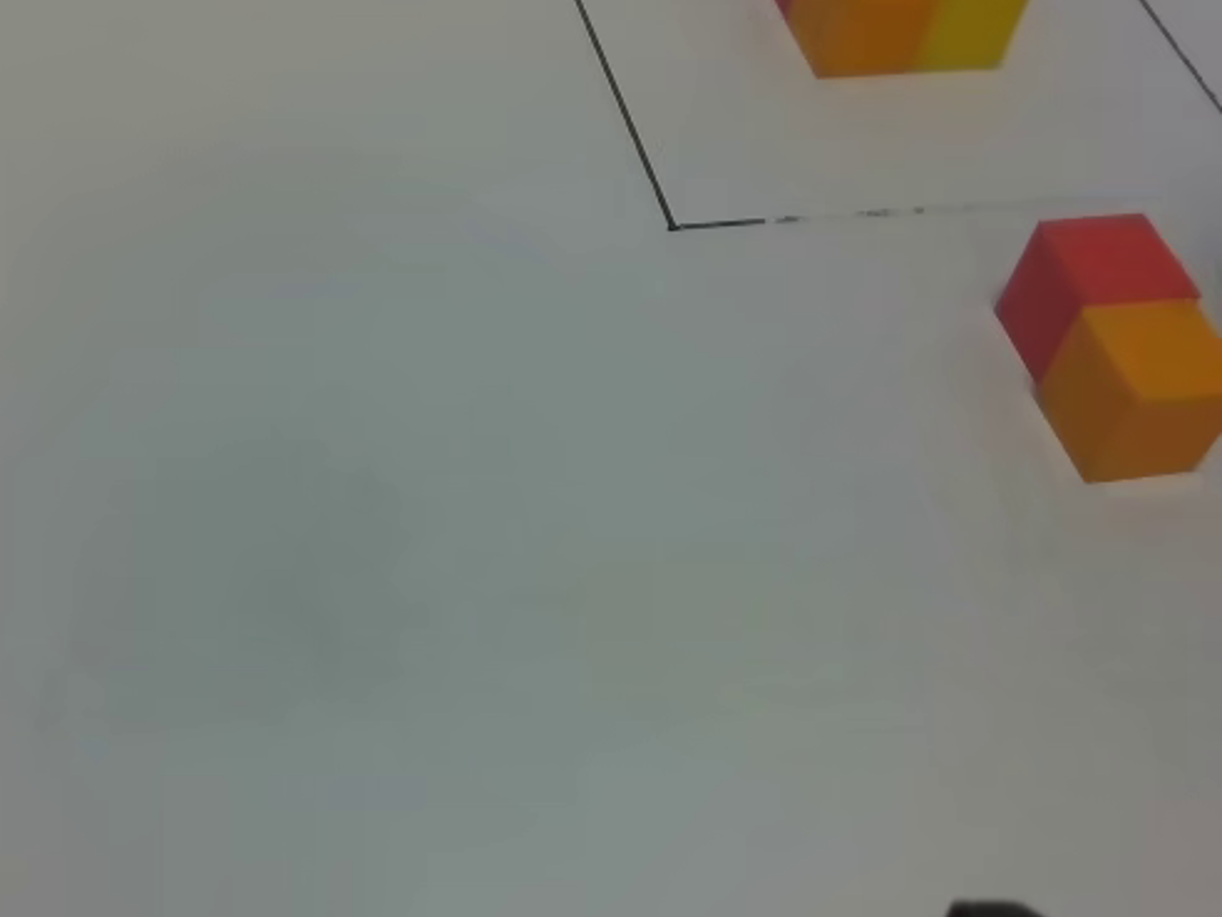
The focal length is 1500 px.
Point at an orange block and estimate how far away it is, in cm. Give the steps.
Pixel: (1131, 391)
Edges: (1126, 307), (1138, 475)
Span in pixels = √((1138 − 1126)² + (475 − 307)²) = 168 px
Real span ≈ 5.2 cm
Distance from the camera = focal length × real span ÷ span in pixels = 1500 × 5.2 ÷ 168 = 46.4 cm
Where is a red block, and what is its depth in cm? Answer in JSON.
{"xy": [1099, 259], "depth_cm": 48.6}
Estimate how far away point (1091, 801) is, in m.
0.411
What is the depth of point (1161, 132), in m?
0.592
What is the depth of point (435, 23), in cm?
60.9
